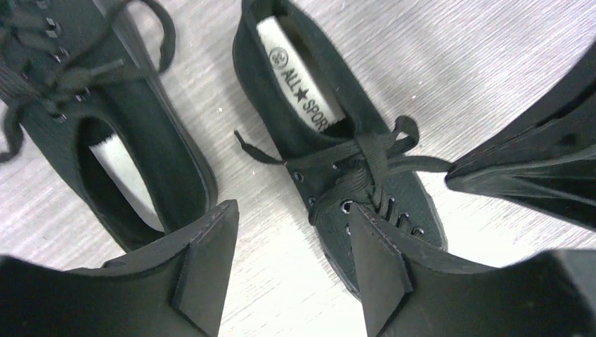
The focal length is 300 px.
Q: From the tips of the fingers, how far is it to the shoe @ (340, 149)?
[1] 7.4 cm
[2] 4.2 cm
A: [2] 4.2 cm
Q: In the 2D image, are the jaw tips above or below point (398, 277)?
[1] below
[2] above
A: [2] above
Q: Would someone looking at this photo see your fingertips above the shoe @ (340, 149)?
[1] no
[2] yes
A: [1] no
